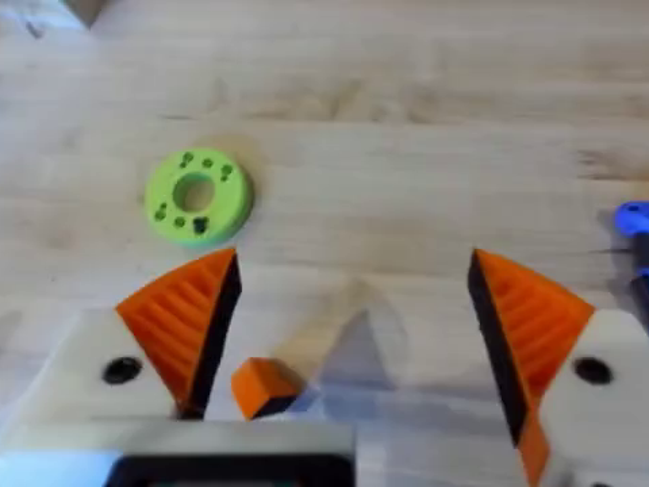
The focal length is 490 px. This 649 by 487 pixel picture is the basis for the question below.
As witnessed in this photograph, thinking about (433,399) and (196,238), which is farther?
(196,238)

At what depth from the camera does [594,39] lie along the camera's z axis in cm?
42.7

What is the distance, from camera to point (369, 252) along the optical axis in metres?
0.404

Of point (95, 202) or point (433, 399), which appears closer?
point (433, 399)

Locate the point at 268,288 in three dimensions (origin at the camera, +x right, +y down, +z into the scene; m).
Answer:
(-0.046, 0.037, 0.409)

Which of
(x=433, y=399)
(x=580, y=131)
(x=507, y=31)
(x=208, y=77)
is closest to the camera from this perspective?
(x=433, y=399)

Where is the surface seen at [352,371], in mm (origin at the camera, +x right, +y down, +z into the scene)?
(21, 98, 380)

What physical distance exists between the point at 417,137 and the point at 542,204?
0.119 meters

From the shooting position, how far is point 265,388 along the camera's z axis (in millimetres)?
340

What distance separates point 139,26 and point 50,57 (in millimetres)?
98

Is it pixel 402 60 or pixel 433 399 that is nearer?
pixel 433 399

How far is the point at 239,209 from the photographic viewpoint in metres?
0.413

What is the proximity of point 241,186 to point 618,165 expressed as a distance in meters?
0.310

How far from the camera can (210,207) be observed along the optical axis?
417 millimetres

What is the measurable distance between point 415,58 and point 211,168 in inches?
8.27

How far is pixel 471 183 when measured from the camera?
40.7 cm

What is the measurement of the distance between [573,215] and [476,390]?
0.519 feet

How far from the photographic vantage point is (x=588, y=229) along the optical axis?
0.380 meters

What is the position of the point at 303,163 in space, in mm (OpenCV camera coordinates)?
(-18, -71, 436)

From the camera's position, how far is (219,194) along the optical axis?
41.9cm

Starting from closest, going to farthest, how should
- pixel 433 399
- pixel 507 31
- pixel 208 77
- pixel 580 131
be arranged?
pixel 433 399 < pixel 580 131 < pixel 507 31 < pixel 208 77

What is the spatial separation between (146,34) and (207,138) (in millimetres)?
145

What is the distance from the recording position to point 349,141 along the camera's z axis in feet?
1.428
